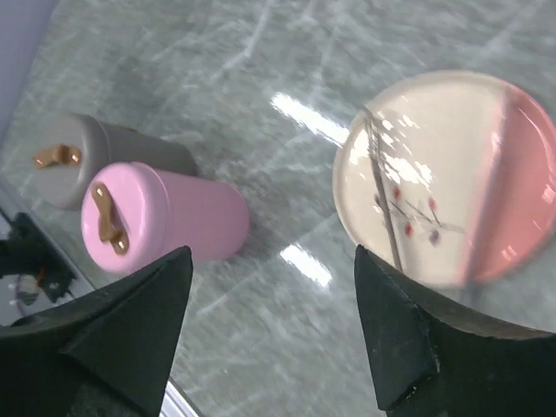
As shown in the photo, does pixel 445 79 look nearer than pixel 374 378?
No

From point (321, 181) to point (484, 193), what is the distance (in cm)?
16.9

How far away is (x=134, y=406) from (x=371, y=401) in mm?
353

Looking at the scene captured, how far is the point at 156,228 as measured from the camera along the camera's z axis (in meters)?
0.33

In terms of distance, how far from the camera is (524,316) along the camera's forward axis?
32.2 cm

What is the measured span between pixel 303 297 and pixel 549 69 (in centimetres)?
33.4

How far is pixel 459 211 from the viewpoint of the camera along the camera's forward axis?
0.34m

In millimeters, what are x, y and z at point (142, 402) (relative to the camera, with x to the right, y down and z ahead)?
(-38, 55, 101)

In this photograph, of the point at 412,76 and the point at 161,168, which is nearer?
the point at 412,76

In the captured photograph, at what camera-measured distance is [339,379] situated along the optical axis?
1.309ft

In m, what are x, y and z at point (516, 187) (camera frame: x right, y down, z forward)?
(0.216, -0.019, 0.321)

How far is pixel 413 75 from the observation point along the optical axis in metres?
0.38

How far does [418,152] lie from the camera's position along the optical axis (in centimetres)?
36.5

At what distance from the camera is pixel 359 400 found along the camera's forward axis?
1.271ft

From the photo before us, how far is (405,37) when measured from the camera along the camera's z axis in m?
0.38

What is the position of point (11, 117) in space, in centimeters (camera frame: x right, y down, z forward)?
(-56.5, -19.3, 76.8)

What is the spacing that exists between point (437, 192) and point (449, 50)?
0.15 m

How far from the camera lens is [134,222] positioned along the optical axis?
32.6cm

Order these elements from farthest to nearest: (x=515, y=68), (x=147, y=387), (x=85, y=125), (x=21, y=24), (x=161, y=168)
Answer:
(x=21, y=24) > (x=161, y=168) > (x=85, y=125) > (x=515, y=68) > (x=147, y=387)

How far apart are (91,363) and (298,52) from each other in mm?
436

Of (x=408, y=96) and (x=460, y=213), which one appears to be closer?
(x=460, y=213)

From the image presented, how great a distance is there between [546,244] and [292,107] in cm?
30.1

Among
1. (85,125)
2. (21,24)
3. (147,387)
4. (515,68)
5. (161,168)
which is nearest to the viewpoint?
(147,387)
